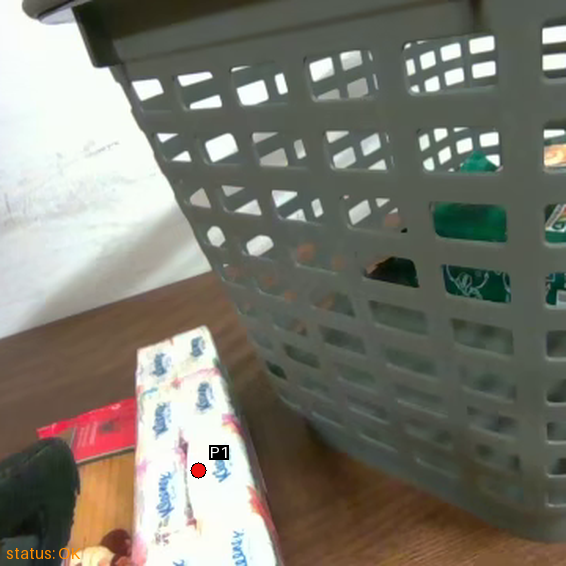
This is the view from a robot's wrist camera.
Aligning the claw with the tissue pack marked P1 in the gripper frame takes 7 cm to the left and 12 cm down.
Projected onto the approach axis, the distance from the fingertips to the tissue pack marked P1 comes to 11 cm.
